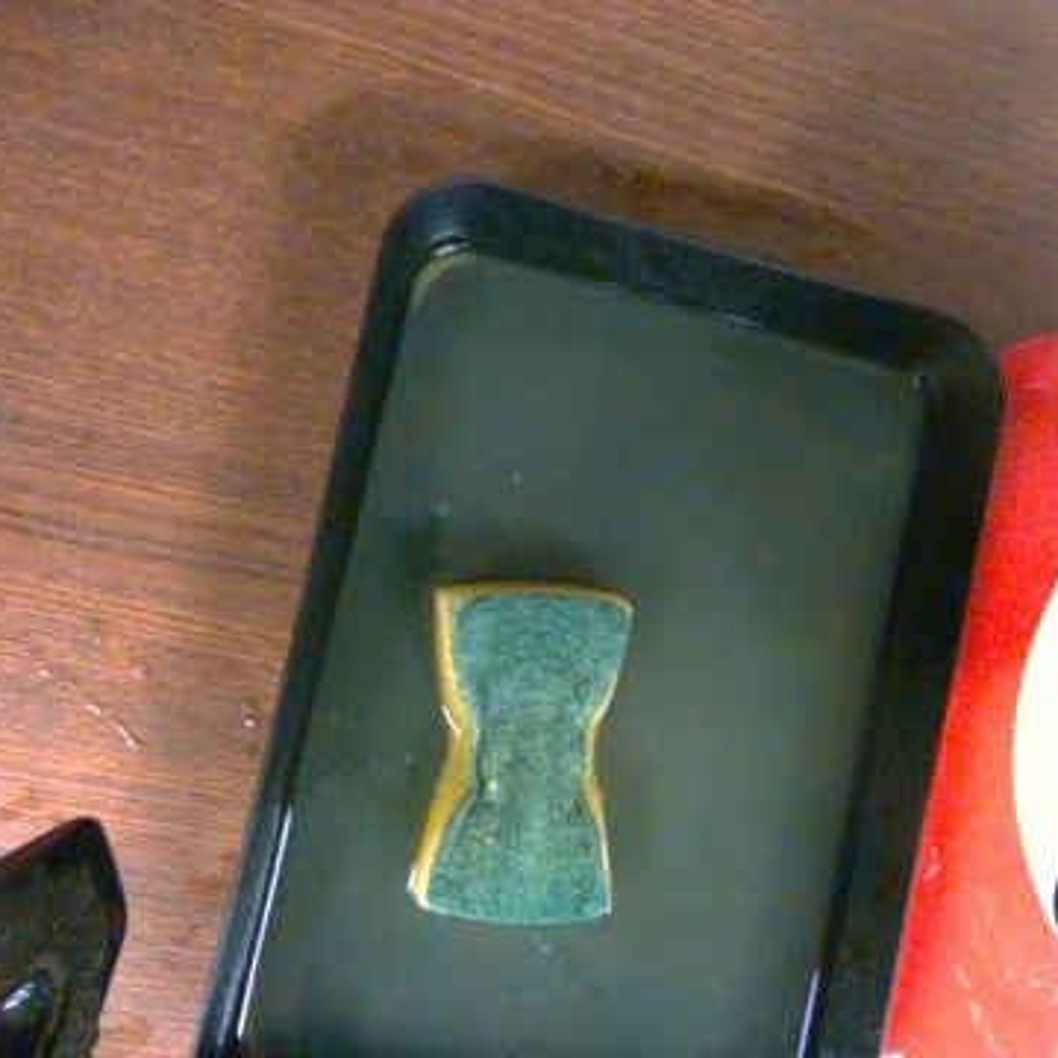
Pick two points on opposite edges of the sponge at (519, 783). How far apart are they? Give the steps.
Actual size: about 9.6 cm
Edge pixels: (509, 924), (533, 587)
Apparent size = sqrt((533 - 509)^2 + (924 - 587)^2) = 338 px
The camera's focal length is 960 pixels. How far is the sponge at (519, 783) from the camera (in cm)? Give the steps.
Distance from the camera = focal length * actual size / apparent size = 960 * 9.6 / 338 = 27.3 cm
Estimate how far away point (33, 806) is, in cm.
27.2
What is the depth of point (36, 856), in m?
0.083
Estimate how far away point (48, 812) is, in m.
0.272
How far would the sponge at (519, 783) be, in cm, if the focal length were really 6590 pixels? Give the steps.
Distance from the camera = focal length * actual size / apparent size = 6590 * 9.6 / 338 = 187.2 cm
